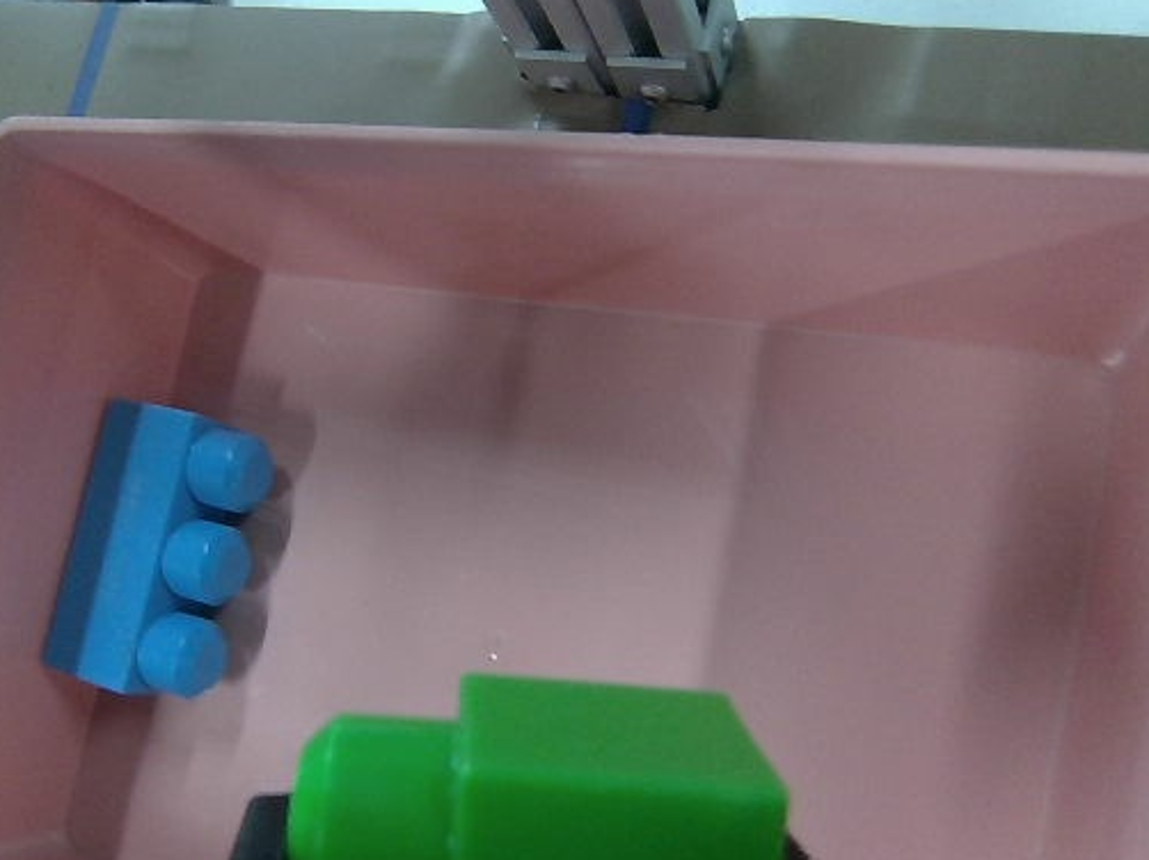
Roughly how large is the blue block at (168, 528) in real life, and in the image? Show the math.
Real size ≈ 9.5 cm
Endpoints: (127, 692), (197, 415)
Apparent size = √((197 - 127)² + (692 - 415)²) = 286 px
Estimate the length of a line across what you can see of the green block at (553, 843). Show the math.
Real size ≈ 5.9 cm
Endpoints: (289, 843), (781, 843)
Apparent size = 781 - 289 = 492 px
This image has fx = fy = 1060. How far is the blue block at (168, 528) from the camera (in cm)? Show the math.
Depth = focal length · real size / apparent size = 1060 · 9.5 / 286 = 35.2 cm
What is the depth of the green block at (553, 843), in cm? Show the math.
Depth = focal length · real size / apparent size = 1060 · 5.9 / 492 = 12.7 cm
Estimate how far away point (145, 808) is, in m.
0.374
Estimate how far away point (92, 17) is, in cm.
46.2
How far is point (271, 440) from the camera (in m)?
0.380
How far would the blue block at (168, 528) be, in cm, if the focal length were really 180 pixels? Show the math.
Depth = focal length · real size / apparent size = 180 · 9.5 / 286 = 6.0 cm
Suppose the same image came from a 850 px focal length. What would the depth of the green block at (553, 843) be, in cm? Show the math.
Depth = focal length · real size / apparent size = 850 · 5.9 / 492 = 10.2 cm
